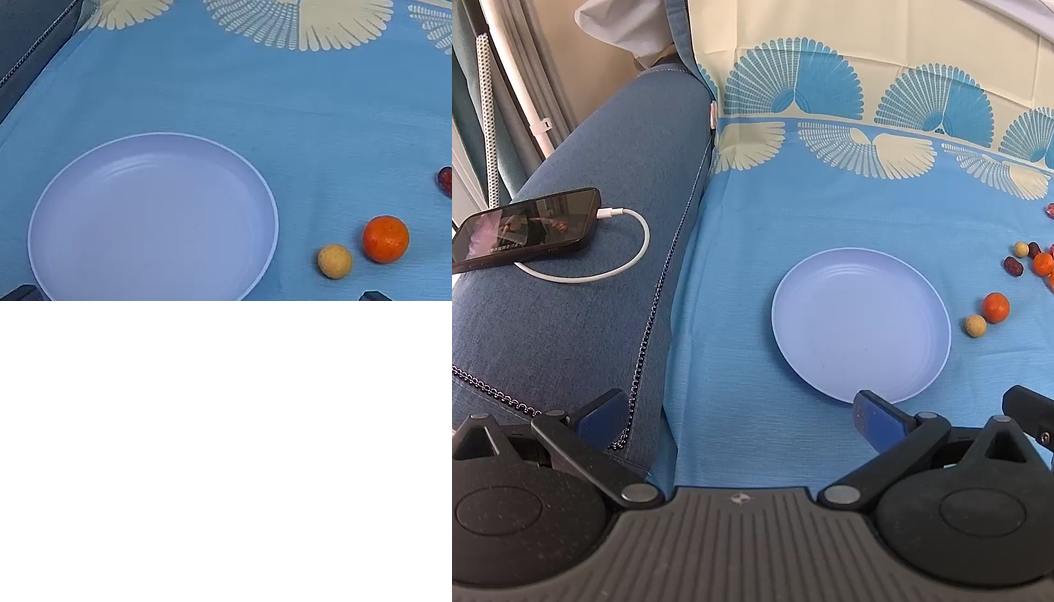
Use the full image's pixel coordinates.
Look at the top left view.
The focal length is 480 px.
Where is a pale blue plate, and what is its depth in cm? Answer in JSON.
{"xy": [152, 241], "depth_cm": 38.7}
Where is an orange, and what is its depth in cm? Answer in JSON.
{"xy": [386, 239], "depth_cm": 35.2}
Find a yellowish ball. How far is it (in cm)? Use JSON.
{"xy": [334, 261], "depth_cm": 35.1}
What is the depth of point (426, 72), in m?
0.523
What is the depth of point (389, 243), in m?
0.351
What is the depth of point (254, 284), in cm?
33.4
